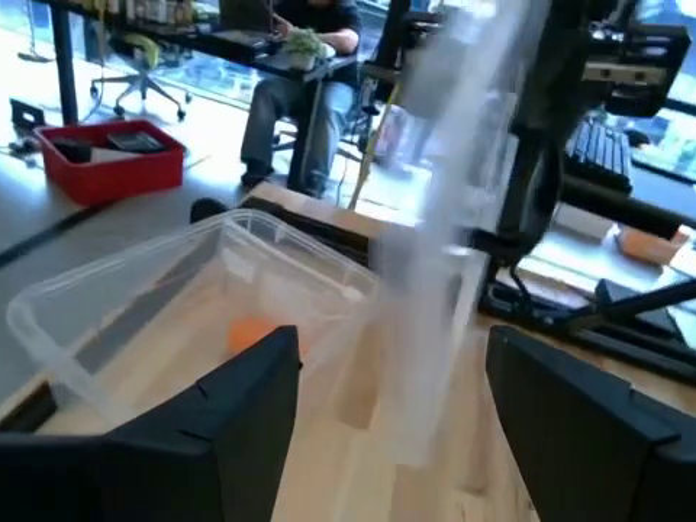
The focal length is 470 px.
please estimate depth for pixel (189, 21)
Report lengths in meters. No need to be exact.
2.06m
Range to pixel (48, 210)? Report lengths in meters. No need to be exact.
2.05m
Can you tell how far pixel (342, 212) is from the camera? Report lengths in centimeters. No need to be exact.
82cm
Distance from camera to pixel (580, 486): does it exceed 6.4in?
No
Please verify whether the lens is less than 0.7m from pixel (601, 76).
Yes
